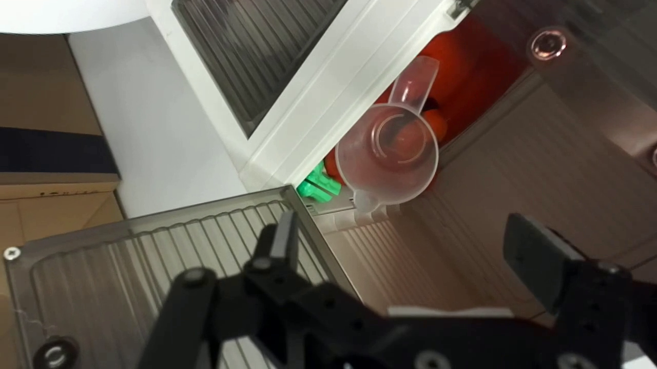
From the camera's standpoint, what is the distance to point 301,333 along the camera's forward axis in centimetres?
9.5

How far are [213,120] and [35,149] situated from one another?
37.20 inches

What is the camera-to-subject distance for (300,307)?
0.298 ft

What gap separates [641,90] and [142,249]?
0.284 meters

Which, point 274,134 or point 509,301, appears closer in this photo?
point 274,134

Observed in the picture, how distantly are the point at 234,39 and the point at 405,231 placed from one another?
294mm

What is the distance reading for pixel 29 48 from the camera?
1239 mm

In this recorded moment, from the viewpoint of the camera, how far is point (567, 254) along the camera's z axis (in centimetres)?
12.6

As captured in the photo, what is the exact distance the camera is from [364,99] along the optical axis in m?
0.276

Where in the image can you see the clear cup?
(388, 169)

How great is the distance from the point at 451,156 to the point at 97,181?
1007mm

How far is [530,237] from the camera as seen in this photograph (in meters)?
0.141

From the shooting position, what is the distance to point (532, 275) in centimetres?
13.9

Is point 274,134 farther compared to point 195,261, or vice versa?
point 274,134

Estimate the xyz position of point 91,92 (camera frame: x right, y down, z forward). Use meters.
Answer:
(-0.805, -0.315, 1.264)

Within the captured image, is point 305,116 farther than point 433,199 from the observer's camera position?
No

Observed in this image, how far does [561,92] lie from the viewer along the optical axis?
19.0cm

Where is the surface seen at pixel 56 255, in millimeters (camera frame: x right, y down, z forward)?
(-158, 40, 217)
